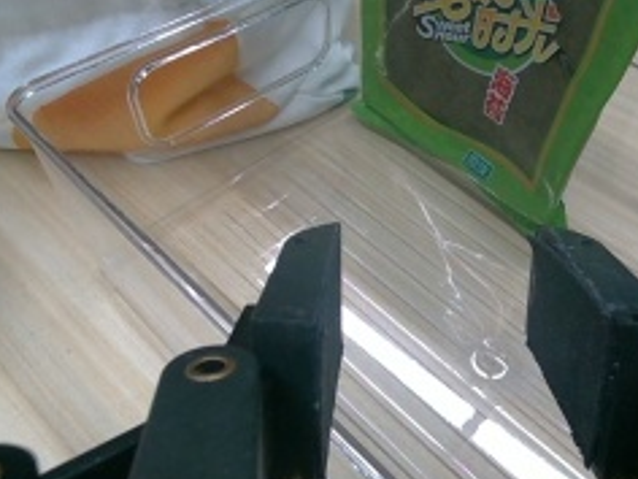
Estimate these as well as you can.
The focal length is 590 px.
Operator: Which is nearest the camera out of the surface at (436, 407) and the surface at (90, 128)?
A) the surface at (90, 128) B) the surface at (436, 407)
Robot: B
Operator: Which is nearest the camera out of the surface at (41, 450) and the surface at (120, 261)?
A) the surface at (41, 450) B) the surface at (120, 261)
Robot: A
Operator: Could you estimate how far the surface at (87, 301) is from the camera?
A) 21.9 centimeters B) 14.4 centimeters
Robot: A
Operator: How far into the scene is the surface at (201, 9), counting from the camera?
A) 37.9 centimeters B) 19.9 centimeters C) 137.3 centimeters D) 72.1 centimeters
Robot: B
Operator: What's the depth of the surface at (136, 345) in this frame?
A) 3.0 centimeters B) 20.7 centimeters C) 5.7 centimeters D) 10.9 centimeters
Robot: B
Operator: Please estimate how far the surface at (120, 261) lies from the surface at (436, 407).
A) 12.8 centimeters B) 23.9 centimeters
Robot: A
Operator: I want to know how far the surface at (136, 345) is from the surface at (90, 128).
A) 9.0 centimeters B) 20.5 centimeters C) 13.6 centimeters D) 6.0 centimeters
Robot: A
